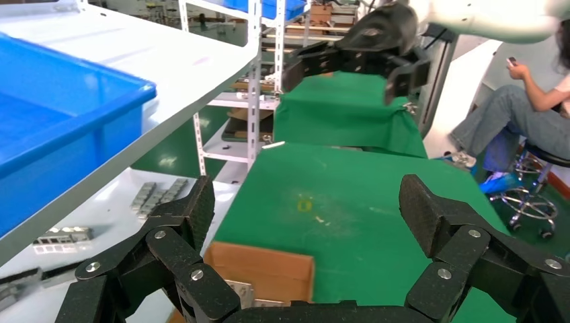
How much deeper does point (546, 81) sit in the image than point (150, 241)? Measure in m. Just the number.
2.40

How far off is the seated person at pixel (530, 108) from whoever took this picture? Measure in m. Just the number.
1.57

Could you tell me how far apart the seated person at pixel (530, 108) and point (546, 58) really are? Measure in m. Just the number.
1.49

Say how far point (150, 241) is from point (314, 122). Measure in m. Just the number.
1.30

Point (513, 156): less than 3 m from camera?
Yes

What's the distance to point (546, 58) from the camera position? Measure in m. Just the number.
2.53

